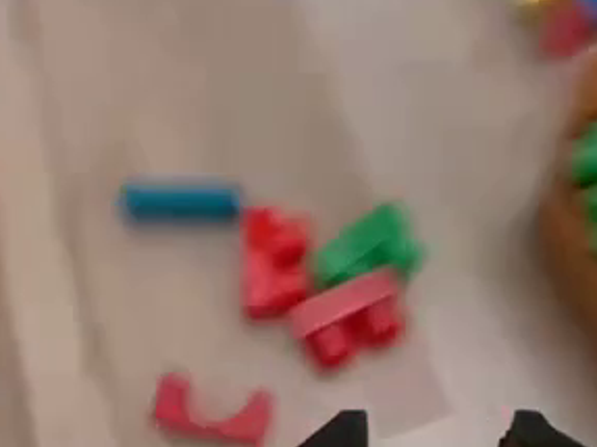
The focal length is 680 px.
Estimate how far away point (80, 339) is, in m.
0.40
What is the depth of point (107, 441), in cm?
38.3
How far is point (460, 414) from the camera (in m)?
0.40
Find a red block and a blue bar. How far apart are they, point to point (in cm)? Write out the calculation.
Red block: pixel (240, 429), depth ~ 36.3 cm
Blue bar: pixel (179, 198), depth ~ 41.0 cm
Difference across the image ~ 14.1 cm
Depth difference = 41.0 - 36.3 = 4.7 cm
Straight-line distance = sqrt(difference across the image**2 + depth difference**2) = sqrt(14.1**2 + 4.7**2) = 14.9 cm
